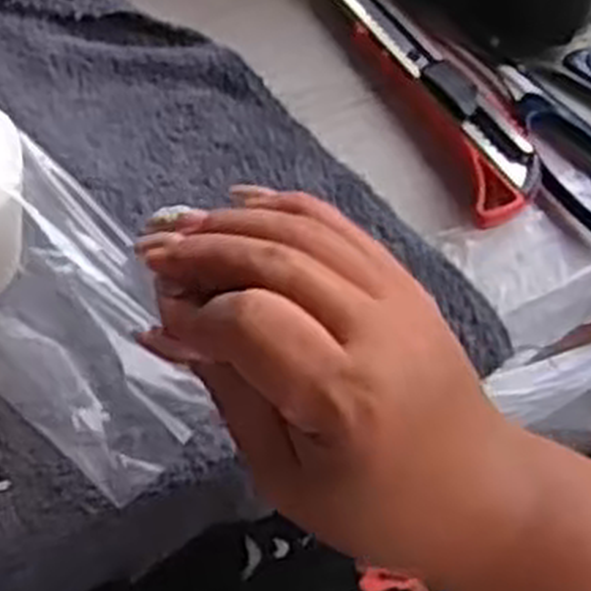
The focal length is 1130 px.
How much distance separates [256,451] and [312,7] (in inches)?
9.69

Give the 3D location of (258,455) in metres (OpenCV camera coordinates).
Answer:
(-0.011, 0.045, 0.331)

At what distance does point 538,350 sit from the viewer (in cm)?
46.8

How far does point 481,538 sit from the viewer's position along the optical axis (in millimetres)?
332

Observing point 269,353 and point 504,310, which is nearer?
point 269,353

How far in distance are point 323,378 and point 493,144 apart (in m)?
0.193

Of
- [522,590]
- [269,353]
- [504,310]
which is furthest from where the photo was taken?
[504,310]

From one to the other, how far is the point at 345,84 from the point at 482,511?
0.218m

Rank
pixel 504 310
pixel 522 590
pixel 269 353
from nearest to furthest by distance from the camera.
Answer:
1. pixel 269 353
2. pixel 522 590
3. pixel 504 310

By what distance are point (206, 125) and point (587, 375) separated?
0.191m

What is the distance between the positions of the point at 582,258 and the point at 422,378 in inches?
6.55

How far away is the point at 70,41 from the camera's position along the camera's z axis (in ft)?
1.557

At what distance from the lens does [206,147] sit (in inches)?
18.09

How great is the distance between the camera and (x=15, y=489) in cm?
39.1

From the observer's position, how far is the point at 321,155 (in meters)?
0.463

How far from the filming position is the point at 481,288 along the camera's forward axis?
0.444 meters

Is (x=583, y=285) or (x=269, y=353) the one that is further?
(x=583, y=285)

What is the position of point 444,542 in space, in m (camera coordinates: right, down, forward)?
(0.041, 0.067, 0.328)

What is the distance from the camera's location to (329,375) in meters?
0.302

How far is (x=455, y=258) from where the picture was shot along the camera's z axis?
1.475ft

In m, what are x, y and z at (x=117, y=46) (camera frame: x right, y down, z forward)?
(-0.077, -0.107, 0.475)
